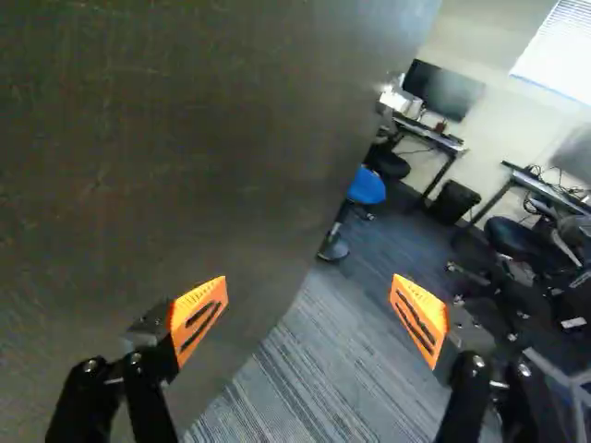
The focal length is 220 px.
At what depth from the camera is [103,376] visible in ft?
0.325

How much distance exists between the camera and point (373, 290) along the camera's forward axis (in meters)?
1.391

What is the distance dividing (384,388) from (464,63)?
2866 mm

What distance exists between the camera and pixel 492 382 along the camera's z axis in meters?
0.096

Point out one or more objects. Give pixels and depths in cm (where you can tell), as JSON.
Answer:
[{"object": "door", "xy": [158, 137]}, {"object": "blue chair", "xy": [366, 186], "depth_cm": 118.6}]

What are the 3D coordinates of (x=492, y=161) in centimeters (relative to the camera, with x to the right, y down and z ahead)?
(187.8, -68.2, 216.4)

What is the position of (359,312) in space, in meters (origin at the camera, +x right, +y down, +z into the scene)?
(0.312, 0.462, 1.236)

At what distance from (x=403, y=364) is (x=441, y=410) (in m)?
0.224

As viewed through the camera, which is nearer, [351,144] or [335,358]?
[351,144]

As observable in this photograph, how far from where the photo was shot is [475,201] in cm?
223.8

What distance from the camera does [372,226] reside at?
195.8cm

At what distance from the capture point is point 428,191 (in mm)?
2550

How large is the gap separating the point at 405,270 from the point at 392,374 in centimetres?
78.8

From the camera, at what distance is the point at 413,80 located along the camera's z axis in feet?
7.471

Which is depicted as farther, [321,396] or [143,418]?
[321,396]

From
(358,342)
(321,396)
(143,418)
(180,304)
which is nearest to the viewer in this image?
(143,418)

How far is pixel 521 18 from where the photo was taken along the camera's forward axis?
5.775 feet

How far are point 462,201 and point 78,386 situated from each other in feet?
9.172
